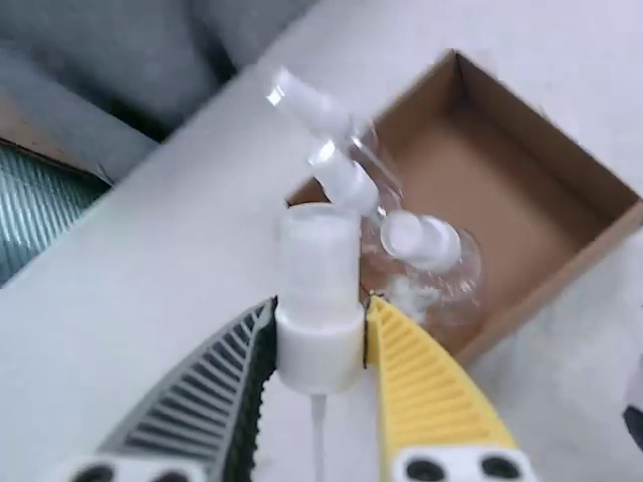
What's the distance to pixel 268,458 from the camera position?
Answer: Roughly 327 mm.
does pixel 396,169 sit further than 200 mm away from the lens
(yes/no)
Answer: Yes
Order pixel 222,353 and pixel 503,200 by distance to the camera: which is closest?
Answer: Pixel 222,353 sits closer.
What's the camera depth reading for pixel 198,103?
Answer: It's roughly 452 mm from the lens.
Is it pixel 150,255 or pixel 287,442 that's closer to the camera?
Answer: pixel 287,442
